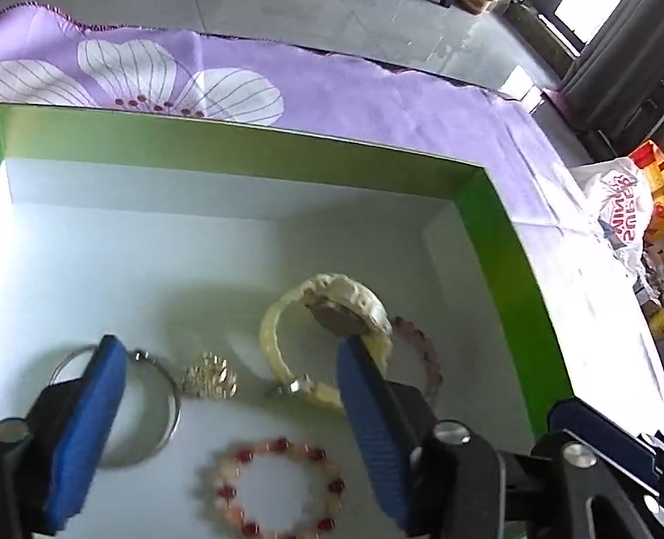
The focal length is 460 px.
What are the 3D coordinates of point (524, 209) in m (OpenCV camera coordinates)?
(0.191, -0.053, 0.421)

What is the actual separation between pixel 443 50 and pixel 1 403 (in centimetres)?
192.5

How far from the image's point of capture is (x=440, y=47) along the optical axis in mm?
1716

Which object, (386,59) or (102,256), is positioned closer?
(102,256)

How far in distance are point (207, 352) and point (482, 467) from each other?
0.166 m

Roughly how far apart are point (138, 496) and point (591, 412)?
188 millimetres

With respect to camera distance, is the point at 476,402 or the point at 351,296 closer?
the point at 351,296

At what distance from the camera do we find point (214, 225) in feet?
0.825

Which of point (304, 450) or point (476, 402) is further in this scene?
point (476, 402)

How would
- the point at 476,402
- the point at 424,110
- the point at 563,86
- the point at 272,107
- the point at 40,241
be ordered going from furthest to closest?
the point at 563,86 → the point at 424,110 → the point at 272,107 → the point at 476,402 → the point at 40,241

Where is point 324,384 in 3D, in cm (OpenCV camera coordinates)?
(-0.2, 5.9, 23.3)

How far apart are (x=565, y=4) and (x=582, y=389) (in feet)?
9.816

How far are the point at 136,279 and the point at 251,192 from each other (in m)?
0.077

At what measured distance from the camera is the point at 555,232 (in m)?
0.430

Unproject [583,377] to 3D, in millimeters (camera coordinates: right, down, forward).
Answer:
(217, 94, 341)

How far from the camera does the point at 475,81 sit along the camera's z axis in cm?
167.8

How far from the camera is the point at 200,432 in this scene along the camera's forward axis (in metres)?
0.194

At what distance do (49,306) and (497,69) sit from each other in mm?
2131

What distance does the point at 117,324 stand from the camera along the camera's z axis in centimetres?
19.9

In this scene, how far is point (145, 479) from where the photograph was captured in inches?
6.76

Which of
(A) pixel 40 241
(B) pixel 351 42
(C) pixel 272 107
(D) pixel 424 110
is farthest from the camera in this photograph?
(B) pixel 351 42

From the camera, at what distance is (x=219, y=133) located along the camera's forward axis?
200mm

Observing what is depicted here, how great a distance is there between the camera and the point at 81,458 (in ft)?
0.244
